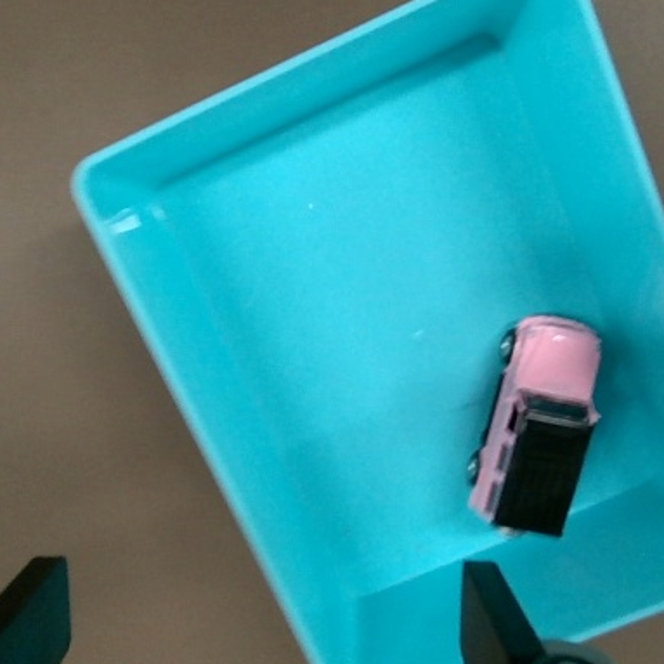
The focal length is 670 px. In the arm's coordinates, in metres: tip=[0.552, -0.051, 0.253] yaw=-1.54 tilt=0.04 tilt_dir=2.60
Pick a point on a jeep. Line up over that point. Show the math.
Jeep: at (538, 422)
Where the gripper would land: (304, 365)
Offset right in the picture ≈ 0.132 m
Offset up in the picture ≈ -0.024 m
Picture right, in the arm's axes = (cos(yaw), sin(yaw)) = (cos(-1.54), sin(-1.54)) = (0.031, -1.000)
Picture up, in the arm's axes = (-sin(yaw), cos(yaw)) = (1.000, 0.031)
Move = offset right × picture right + offset up × picture up = 0.132 × (0.031, -1.000) + (-0.024) × (1.000, 0.031) = (-0.020, -0.133) m
Target = tip + move = (0.552, -0.051) + (-0.020, -0.133) = (0.532, -0.184) m
Distance to move = √((-0.020)² + (-0.133)²) = 0.134 m
Lined up to begin with (within 0.02 m)? 0.134 ≥ 0.02, so no
